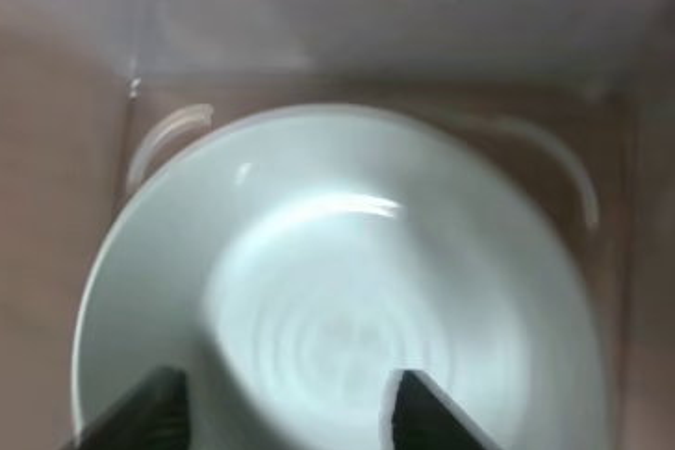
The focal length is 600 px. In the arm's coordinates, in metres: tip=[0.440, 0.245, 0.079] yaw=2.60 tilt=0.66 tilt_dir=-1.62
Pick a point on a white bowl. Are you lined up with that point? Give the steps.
White bowl: pixel (329, 247)
Spot straight below the gripper: (386, 358)
Error right in the picture ≈ -0.016 m
Error up in the picture ≈ 0.032 m
Picture right, in the arm's axes = (cos(yaw), sin(yaw)) = (cos(2.60), sin(2.60)) = (-0.857, 0.516)
Picture up, in the arm's axes = (-sin(yaw), cos(yaw)) = (-0.516, -0.857)
Move = error right × picture right + error up × picture up = -0.016 × (-0.857, 0.516) + 0.032 × (-0.516, -0.857) = (-0.003, -0.036) m
Goal = tip + move = (0.440, 0.245) + (-0.003, -0.036) = (0.437, 0.209) m
Length of the move = √((-0.003)² + (-0.036)²) = 0.036 m
Lined up (within 0.02 m)? 0.036 ≥ 0.02, so no
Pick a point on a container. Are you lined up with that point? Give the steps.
Container: pixel (609, 15)
Spot straight below the gripper: (386, 358)
Error right in the picture ≈ 0.063 m
Error up in the picture ≈ 0.091 m
Picture right, in the arm's axes = (cos(yaw), sin(yaw)) = (cos(2.60), sin(2.60)) = (-0.857, 0.516)
Picture up, in the arm's axes = (-sin(yaw), cos(yaw)) = (-0.516, -0.857)
Move = error right × picture right + error up × picture up = 0.063 × (-0.857, 0.516) + 0.091 × (-0.516, -0.857) = (-0.101, -0.045) m
Goal = tip + move = (0.440, 0.245) + (-0.101, -0.045) = (0.339, 0.200) m
Length of the move = √((-0.101)² + (-0.045)²) = 0.111 m
Lined up (within 0.02 m)? 0.111 ≥ 0.02, so no
